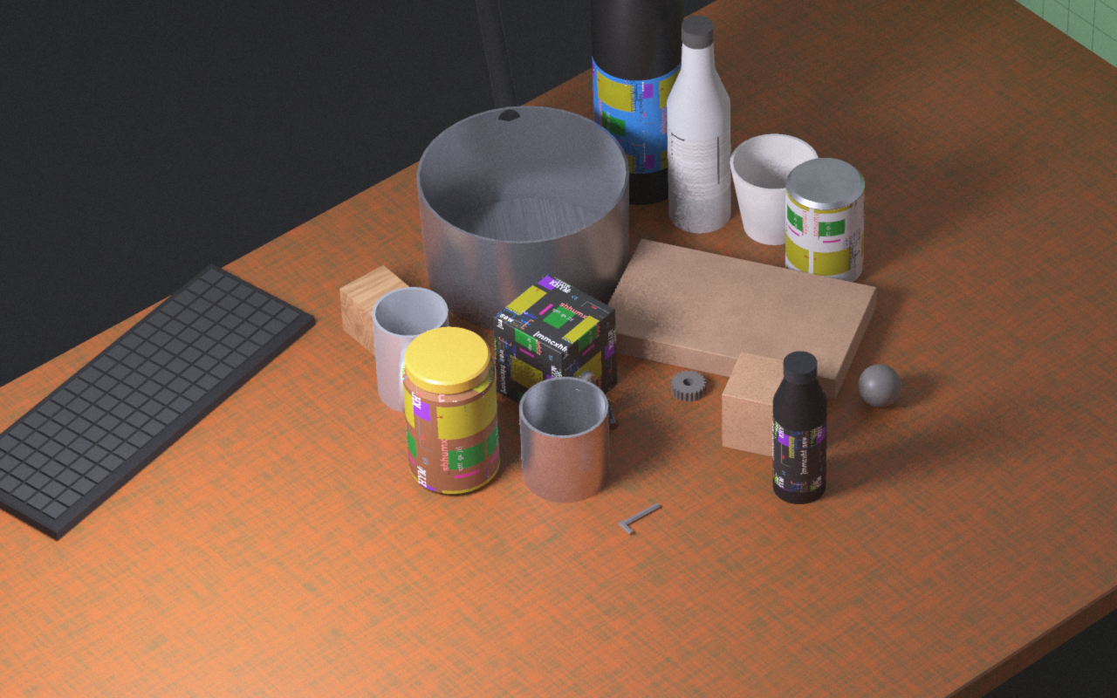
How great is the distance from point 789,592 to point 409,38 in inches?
69.54

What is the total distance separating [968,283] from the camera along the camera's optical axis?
13.895 feet

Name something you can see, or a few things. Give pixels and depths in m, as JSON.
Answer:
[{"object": "hex key", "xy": [636, 517], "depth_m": 4.010}, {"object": "keyboard", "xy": [140, 397], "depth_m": 4.128}]

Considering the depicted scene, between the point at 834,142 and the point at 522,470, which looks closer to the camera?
the point at 522,470

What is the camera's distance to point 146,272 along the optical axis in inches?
206.47

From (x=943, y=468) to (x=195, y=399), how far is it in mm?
691

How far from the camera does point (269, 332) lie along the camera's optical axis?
13.753 feet

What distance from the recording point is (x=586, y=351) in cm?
407.4

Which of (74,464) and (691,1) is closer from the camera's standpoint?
(74,464)

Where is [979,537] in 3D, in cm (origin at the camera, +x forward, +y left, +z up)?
(398.3, -37.5, -16.8)

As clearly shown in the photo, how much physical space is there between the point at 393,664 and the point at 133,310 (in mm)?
1389

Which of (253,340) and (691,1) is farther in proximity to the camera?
(691,1)

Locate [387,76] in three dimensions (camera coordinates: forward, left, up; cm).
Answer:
(550.1, 21.0, 33.6)

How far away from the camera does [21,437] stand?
4.093m

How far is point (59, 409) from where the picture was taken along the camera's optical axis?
4.121 m

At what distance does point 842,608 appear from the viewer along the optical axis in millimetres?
3924

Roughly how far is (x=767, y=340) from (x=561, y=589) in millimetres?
350

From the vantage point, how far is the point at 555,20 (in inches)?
219.40
